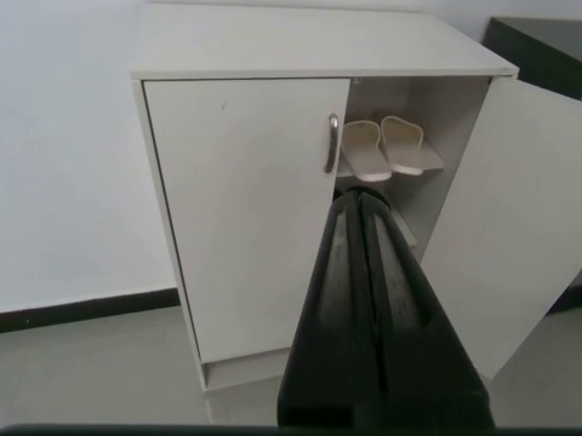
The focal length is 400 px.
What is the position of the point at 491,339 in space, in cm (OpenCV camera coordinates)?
(43.3, 26.3, 82.3)

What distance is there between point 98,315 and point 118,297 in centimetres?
8.3

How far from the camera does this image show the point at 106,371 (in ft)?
3.282

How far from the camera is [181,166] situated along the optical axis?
52.5 cm

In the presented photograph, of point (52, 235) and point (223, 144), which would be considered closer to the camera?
point (223, 144)

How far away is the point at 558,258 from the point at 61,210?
3.165 feet

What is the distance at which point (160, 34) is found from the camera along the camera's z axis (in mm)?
530

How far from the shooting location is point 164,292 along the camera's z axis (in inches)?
42.83

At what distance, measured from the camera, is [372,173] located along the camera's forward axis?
660 millimetres

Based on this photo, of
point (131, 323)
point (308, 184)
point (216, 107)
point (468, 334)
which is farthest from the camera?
point (131, 323)

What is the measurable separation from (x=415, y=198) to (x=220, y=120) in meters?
0.511

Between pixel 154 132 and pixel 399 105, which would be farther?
pixel 399 105

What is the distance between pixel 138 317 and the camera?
1101mm

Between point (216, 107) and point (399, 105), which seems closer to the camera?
point (216, 107)

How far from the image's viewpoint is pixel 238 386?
98.8cm

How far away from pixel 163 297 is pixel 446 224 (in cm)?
75.6

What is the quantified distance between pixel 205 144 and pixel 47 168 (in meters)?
0.464

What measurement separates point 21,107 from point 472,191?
797 mm

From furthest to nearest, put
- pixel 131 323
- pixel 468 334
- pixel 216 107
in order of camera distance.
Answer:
1. pixel 131 323
2. pixel 468 334
3. pixel 216 107

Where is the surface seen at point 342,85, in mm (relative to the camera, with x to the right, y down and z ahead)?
(65, -167, 500)

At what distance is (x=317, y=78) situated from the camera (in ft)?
1.604

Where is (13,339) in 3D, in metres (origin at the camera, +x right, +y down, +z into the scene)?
(-0.684, 0.303, 1.048)

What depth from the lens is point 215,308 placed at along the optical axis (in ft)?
2.420
